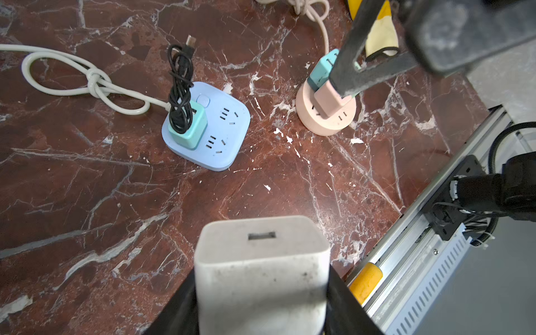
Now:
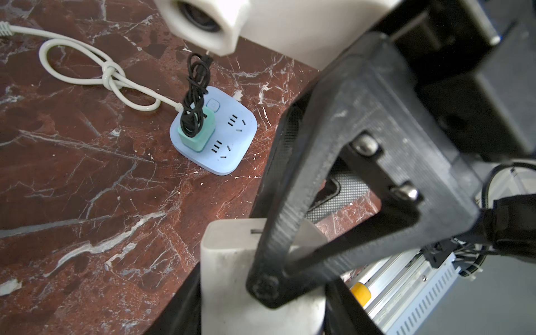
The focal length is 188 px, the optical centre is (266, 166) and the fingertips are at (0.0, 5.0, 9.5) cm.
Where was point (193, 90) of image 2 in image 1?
[177, 84]
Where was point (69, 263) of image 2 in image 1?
[77, 274]
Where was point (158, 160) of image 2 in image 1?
[154, 163]
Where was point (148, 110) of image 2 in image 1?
[138, 114]
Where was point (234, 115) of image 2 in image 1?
[226, 108]
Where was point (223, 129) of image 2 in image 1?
[215, 123]
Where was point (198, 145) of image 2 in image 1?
[191, 141]
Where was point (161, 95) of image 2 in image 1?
[149, 97]
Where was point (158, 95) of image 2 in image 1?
[146, 98]
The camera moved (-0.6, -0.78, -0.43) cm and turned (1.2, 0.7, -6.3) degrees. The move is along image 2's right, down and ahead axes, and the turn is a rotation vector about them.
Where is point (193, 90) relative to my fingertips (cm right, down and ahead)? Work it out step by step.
Same point in image 1: (177, 84)
Lens distortion: small
Without the rotation = (177, 84) rotated by (-1.2, -0.7, 6.3) degrees = (184, 79)
Shift in y = 79 - 90 = -11 px
Pixels from centre = 79 - 166 = -87 px
Depth = (focal length * move down - pixels from centre * move ahead) / shift = (188 * (-0.78) - (-87) * (-0.43)) / (-11) = (-146.64 - 37.41) / (-11) = -184.05 / (-11) = 16.7 cm
Right of the camera: about -6.5 cm
Down from the camera: about -6.4 cm
From the fingertips = (right, down, depth) - fingertips = (-6.5, -6.4, 16.7) - (0.0, 5.0, 9.5) = (-6.5, -11.4, 7.2) cm
Between the fingers? no
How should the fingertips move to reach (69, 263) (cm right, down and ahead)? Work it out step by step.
Same point in image 1: (77, 274)
Lens distortion: small
Without the rotation = (77, 274) rotated by (-1.2, -0.7, 6.3) degrees = (59, 259)
Shift in x = 59 - 69 = -10 px
Pixels from centre = 59 - 266 = -207 px
Depth = (focal length * move right - pixels from centre * move ahead) / shift = (188 * (-0.6) - (-207) * (-0.43)) / (-10) = (-112.8 - 89.01) / (-10) = -201.81 / (-10) = 20.2 cm
Right of the camera: about -21.2 cm
Down from the camera: about 9.8 cm
From the fingertips = (right, down, depth) - fingertips = (-21.2, 9.8, 20.2) - (0.0, 5.0, 9.5) = (-21.2, 4.8, 10.7) cm
Between the fingers? no
